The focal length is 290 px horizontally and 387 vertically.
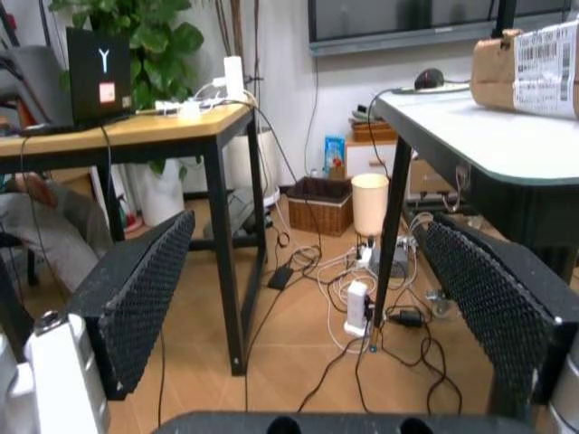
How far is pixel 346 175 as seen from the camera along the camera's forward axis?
7.685ft

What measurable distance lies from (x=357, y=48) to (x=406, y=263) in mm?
1353

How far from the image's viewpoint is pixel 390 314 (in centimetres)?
133.6

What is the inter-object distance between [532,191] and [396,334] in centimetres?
113.1

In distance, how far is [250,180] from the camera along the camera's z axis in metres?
2.29

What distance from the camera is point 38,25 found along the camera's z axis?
238.8 centimetres

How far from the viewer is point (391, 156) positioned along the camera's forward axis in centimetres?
222.7

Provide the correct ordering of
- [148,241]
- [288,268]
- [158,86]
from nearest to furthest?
[148,241], [288,268], [158,86]

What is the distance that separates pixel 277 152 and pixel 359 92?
79.0 centimetres

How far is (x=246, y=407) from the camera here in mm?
1036

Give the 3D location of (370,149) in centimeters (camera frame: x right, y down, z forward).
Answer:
(62.4, -40.3, 223.0)

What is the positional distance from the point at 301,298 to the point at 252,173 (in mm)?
580

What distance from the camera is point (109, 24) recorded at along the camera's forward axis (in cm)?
195.2

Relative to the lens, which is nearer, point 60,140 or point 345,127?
point 60,140

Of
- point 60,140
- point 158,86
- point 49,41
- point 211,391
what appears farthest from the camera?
point 49,41

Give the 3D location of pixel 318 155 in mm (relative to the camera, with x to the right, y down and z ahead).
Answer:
(271, -435, 2611)

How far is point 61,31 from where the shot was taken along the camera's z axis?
229.5 centimetres

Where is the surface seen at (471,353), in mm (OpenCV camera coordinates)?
(716, 391, 1141)

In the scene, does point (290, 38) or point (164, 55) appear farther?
point (290, 38)

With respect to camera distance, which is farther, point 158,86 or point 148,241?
point 158,86

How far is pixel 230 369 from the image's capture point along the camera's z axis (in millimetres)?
1182

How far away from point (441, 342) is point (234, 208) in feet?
4.53

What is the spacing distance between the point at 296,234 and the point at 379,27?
1326mm
